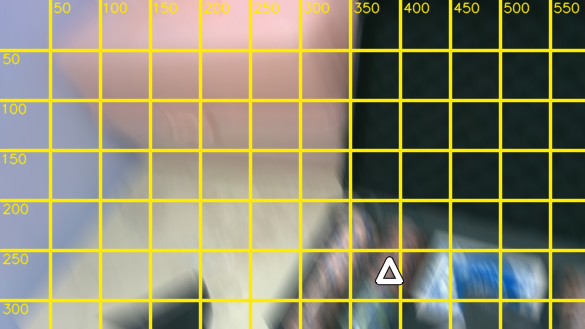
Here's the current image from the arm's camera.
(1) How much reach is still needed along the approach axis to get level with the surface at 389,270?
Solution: 14.9 cm
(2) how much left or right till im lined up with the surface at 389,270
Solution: right 4.6 cm
